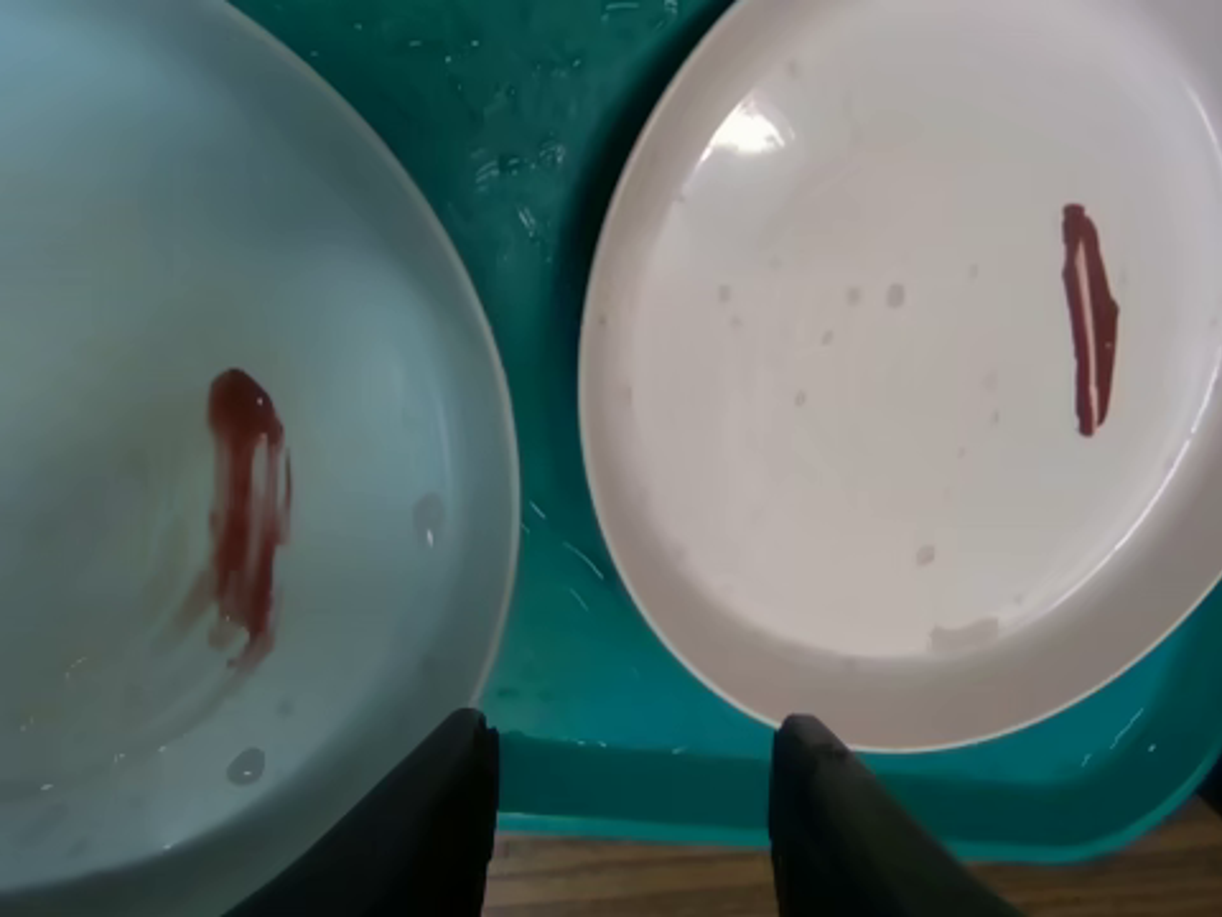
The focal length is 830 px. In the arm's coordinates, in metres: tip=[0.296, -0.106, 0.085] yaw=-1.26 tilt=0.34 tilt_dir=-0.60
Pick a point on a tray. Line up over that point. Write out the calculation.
Tray: at (505, 87)
Where the gripper would land: (533, 548)
Offset right in the image ≈ -0.001 m
Offset up in the image ≈ 0.085 m
Image right, in the arm's axes = (cos(yaw), sin(yaw)) = (cos(-1.26), sin(-1.26)) = (0.306, -0.952)
Image up, in the arm's axes = (-sin(yaw), cos(yaw)) = (0.952, 0.306)
Move = offset right × image right + offset up × image up = -0.001 × (0.306, -0.952) + 0.085 × (0.952, 0.306) = (0.081, 0.027) m
New position = tip + move = (0.296, -0.106) + (0.081, 0.027) = (0.377, -0.079) m
Length of the move = √(0.081² + 0.027²) = 0.085 m
Lined up already (within 0.02 m)? 0.085 ≥ 0.02, so no
